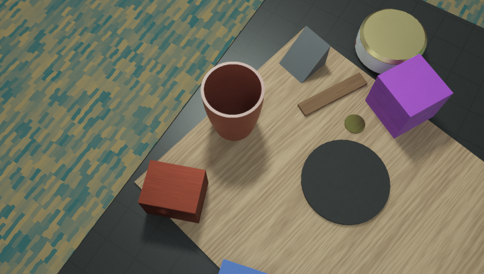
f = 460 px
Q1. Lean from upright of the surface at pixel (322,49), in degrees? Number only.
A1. 48

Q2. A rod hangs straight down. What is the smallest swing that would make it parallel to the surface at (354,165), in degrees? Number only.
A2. 90

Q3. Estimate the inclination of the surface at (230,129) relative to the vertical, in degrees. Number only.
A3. 6

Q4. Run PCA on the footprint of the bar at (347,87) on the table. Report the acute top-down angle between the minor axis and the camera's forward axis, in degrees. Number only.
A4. 29

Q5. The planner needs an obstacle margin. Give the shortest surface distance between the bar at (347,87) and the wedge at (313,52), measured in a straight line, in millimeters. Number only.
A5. 24

